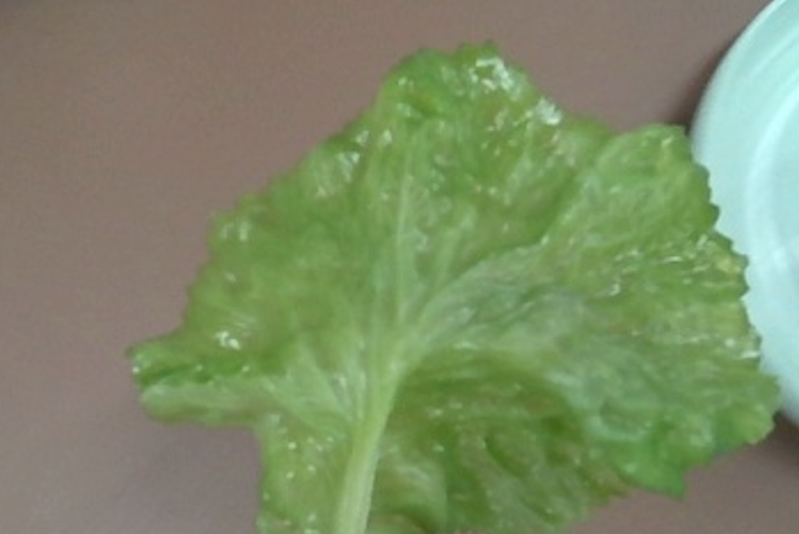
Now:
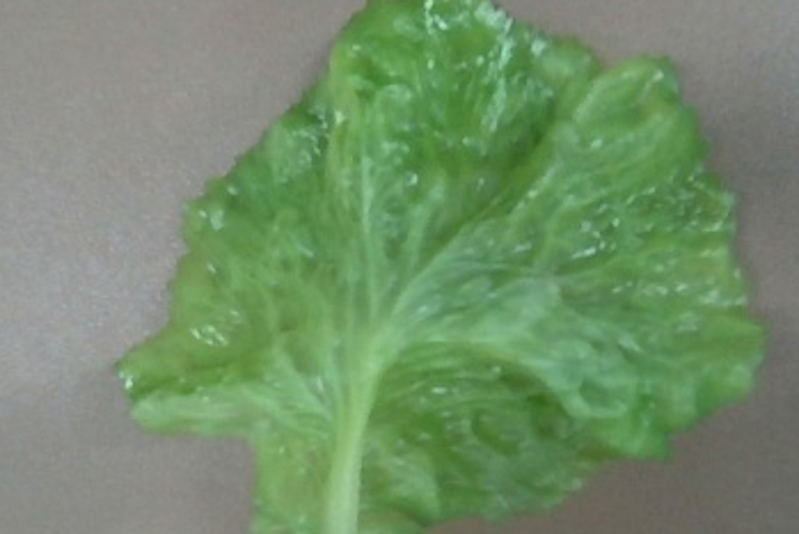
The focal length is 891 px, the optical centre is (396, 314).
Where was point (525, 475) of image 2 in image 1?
moved
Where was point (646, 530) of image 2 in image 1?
out of view
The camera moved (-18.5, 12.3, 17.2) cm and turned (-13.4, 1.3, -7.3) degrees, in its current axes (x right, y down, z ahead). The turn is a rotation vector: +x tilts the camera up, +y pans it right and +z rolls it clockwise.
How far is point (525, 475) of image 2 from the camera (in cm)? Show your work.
Same point in image 1: it moved, so can't triangulate
Depth ≈ 18.3 cm
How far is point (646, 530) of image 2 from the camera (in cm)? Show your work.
Same point in image 1: out of view, so can't triangulate
Depth ≈ 20.2 cm
